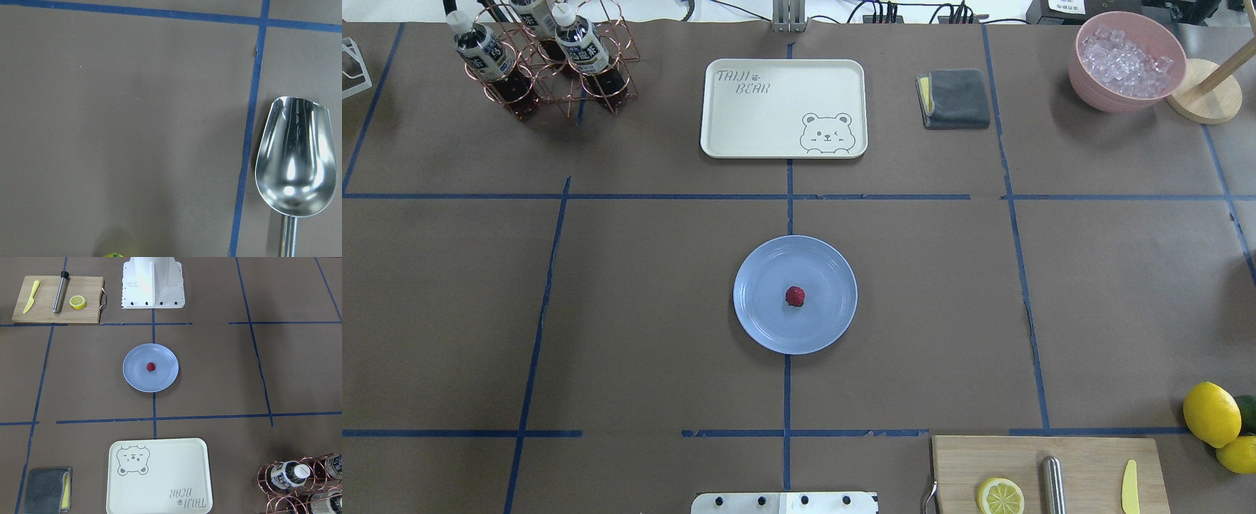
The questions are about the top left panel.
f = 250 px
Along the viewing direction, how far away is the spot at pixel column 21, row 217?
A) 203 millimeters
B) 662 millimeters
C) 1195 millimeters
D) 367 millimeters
D
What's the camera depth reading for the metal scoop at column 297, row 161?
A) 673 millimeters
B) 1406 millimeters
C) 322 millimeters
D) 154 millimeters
C
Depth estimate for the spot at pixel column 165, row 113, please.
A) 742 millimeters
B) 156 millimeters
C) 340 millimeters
C
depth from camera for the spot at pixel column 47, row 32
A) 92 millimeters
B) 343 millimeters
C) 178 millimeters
B
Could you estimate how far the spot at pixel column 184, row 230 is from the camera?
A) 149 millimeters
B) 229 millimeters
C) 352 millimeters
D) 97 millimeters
C
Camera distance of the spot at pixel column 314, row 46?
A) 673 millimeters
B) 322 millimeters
B
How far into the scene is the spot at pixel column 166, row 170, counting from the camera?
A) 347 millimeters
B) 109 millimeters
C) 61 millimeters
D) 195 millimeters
A
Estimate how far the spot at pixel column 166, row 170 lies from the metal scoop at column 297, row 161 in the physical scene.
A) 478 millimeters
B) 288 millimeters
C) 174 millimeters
C
